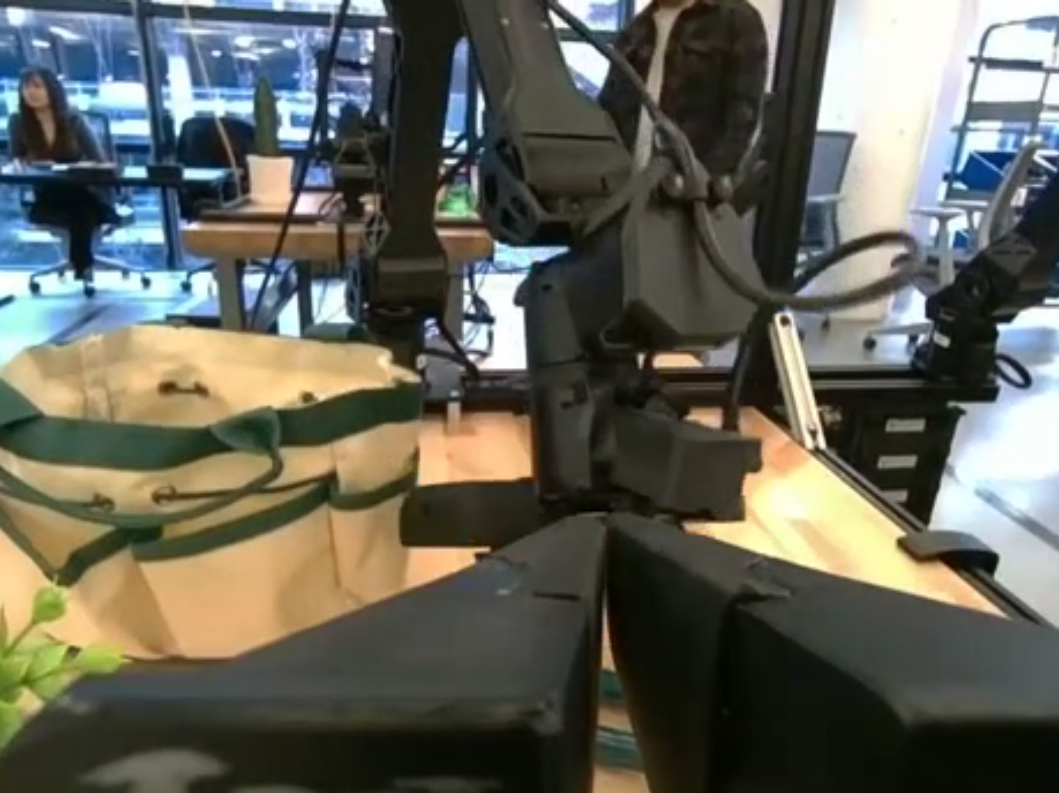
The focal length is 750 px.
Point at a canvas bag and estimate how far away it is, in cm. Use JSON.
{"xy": [194, 452], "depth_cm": 31.5}
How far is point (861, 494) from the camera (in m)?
0.596
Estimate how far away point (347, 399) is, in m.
0.340
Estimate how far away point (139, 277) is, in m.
4.040
